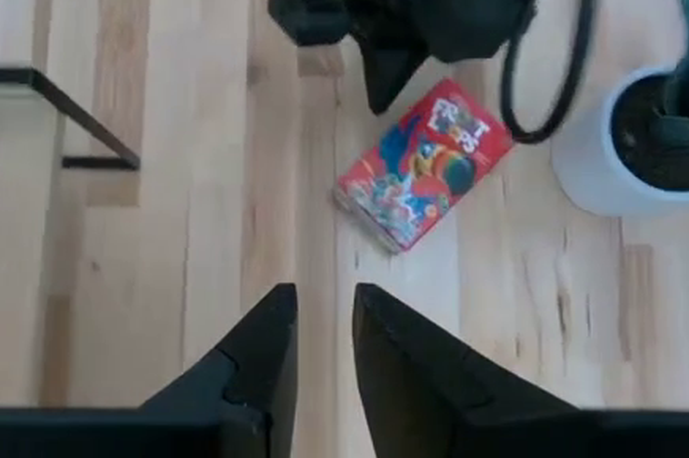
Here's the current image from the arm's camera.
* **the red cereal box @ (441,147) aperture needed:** 2.9 inches
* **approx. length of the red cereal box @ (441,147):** 5.0 inches
